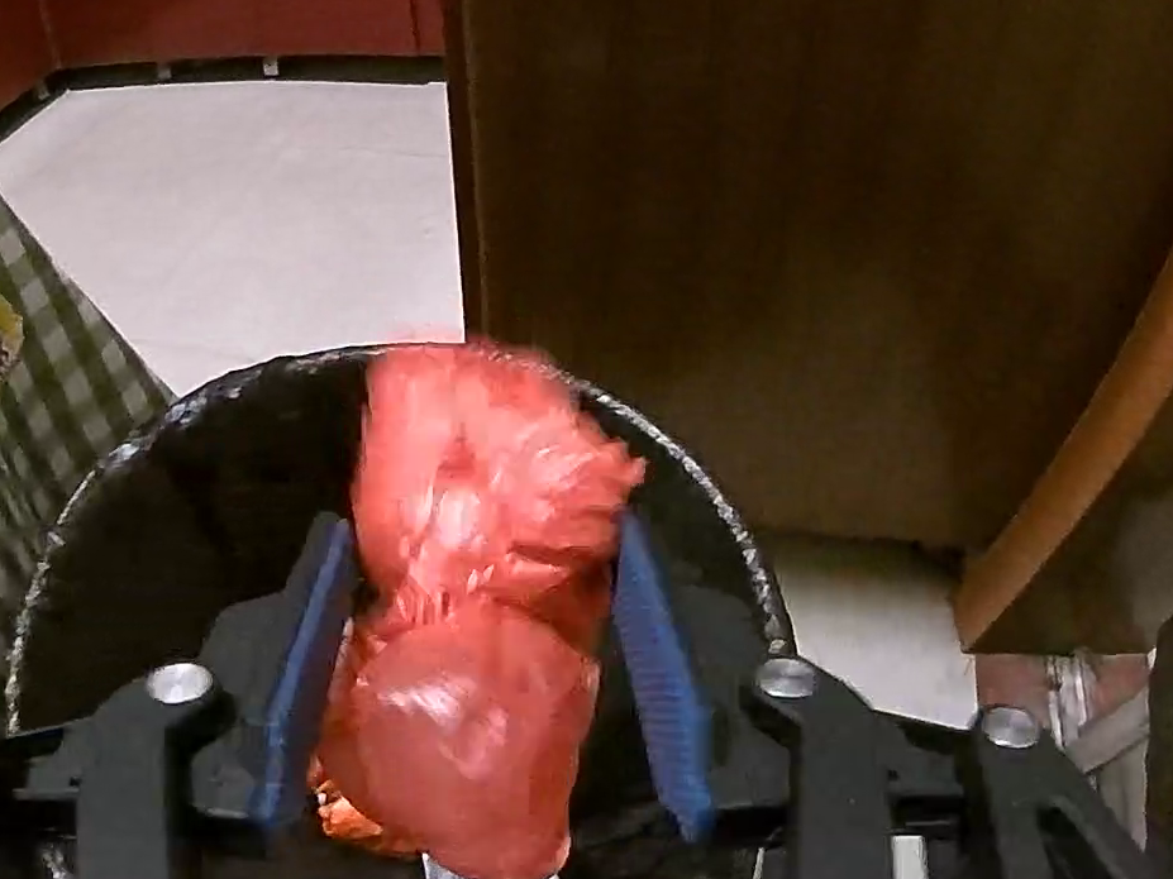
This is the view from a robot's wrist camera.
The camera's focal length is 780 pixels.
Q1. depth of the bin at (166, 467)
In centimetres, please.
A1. 24.4 cm

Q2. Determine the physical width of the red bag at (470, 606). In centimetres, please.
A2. 3.6 cm

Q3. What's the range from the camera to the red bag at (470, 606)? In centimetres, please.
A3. 10.6 cm

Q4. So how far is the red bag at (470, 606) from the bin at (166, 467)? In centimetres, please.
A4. 17.2 cm

